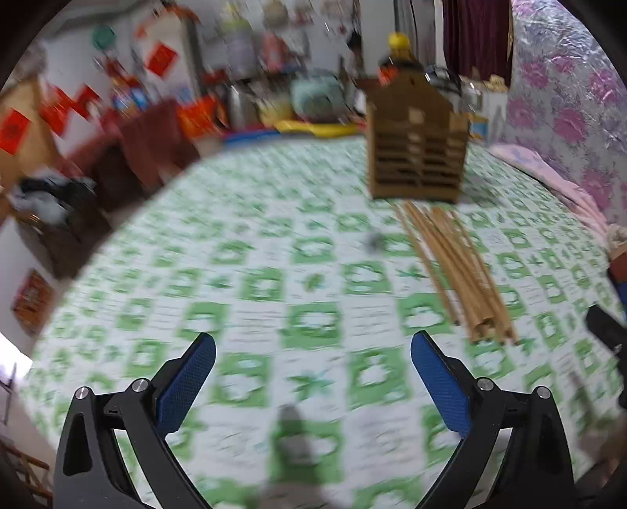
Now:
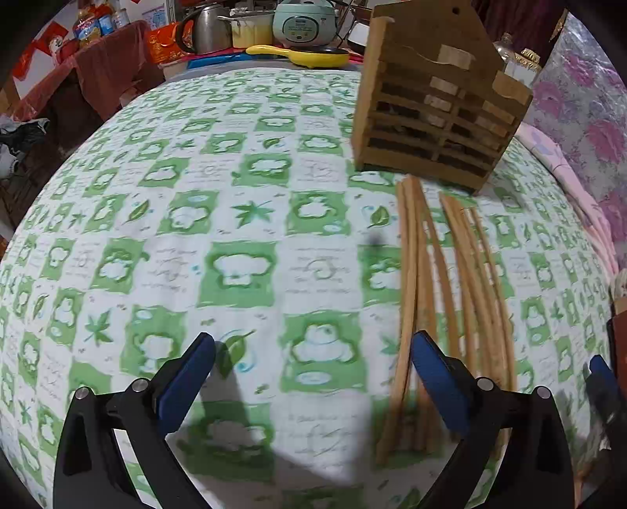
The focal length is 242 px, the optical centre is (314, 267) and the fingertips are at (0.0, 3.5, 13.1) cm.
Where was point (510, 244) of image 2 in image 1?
[484, 225]
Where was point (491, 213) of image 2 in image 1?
[467, 211]
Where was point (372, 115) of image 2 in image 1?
[376, 166]
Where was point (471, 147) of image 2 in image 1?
[442, 172]
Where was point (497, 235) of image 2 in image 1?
[472, 222]
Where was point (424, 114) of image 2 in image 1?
[408, 158]
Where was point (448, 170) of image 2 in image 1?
[431, 190]
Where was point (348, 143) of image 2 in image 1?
[366, 188]
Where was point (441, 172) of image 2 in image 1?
[426, 193]
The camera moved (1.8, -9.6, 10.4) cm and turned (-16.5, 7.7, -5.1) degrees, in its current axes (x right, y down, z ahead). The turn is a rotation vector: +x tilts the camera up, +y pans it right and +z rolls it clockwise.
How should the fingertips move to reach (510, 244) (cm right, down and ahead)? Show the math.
Match in image 1: (484, 225)
Lens distortion: large, but it mostly cancels out here
Without the rotation = (484, 225) rotated by (16.5, -7.7, 5.1) degrees = (457, 169)
Parallax in y = 169 - 244 = -75 px
Pixels from centre = 169 - 267 = -98 px
Depth = (focal length * move down - pixels from centre * move ahead) / parallax = (242 * (-9.6) - (-98) * 10.4) / (-75) = (-2323.2 - (-1019.2)) / (-75) = -1304 / (-75) = 17.4 cm
Right of the camera ≈ 18.8 cm
Down from the camera ≈ -2.2 cm
From the fingertips = (right, down, depth) - fingertips = (18.8, -2.2, 17.4) - (0.0, 3.5, 13.1) = (18.8, -5.7, 4.3) cm
If I closed now, would that point be between the fingertips? no
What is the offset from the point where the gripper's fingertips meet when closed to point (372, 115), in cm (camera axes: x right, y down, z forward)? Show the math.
Match in image 1: (376, 166)
Lens distortion: too large to triangulate
Depth by eye ≈ 15.7 cm
Right of the camera ≈ 4.5 cm
Down from the camera ≈ -11.8 cm
From the fingertips = (right, down, depth) - fingertips = (4.5, -11.8, 15.7) - (0.0, 3.5, 13.1) = (4.5, -15.3, 2.6) cm
If I closed now, would that point be between the fingertips? no
